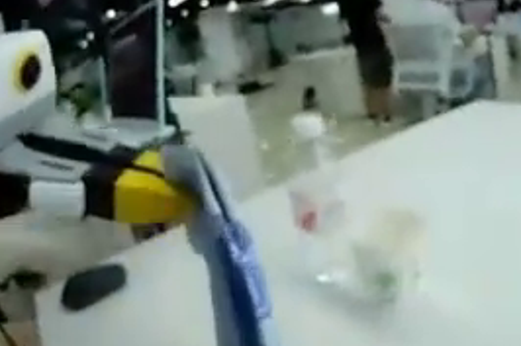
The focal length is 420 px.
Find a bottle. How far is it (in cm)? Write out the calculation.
Pixel: (316, 192)
Endpoints: (290, 201), (339, 194)
Span in pixels = √((339 - 290)² + (201 - 194)²) = 49 px
Actual span ≈ 4.8 cm
Depth = focal length × actual span / span in pixels = 420 × 4.8 / 49 = 41.1 cm
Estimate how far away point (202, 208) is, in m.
0.220
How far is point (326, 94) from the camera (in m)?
4.807
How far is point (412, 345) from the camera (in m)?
0.326
